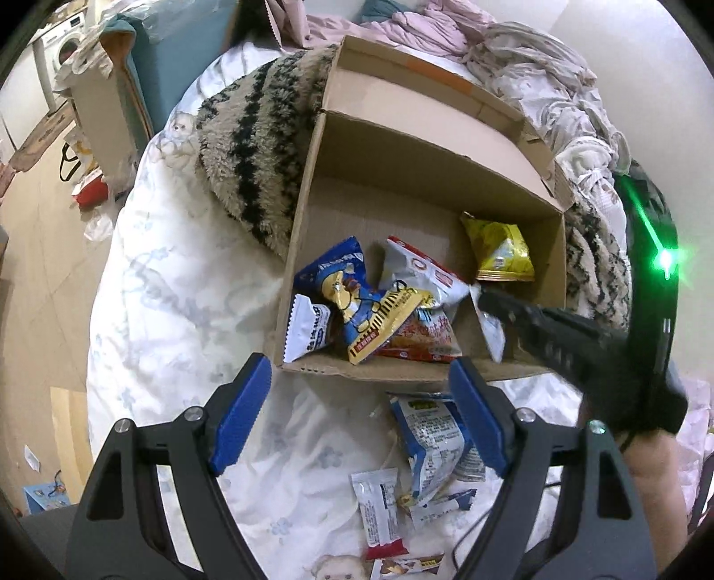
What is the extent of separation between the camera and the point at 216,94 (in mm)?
245

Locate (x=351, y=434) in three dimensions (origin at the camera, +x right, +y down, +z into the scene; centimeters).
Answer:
(-0.7, 13.8, 22.9)

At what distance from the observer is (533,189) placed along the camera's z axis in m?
0.23

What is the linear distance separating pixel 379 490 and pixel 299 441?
92 mm

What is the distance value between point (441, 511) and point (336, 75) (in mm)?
470

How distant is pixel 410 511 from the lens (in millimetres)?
197

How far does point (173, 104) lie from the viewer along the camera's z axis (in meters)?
0.31

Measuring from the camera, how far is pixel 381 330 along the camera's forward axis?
0.21 m

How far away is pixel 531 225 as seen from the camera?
293mm

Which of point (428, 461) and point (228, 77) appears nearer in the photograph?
point (428, 461)

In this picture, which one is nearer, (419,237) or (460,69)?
(419,237)

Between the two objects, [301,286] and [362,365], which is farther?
[301,286]

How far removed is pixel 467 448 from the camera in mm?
197

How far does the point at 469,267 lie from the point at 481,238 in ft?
0.14

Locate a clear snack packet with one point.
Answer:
(489, 328)

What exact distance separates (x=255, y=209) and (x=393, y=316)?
15.8cm

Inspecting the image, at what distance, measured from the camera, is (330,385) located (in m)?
0.24

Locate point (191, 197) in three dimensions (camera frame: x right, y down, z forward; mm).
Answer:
(-203, -107, 276)

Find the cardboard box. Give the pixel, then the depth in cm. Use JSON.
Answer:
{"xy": [308, 188], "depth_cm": 16.9}
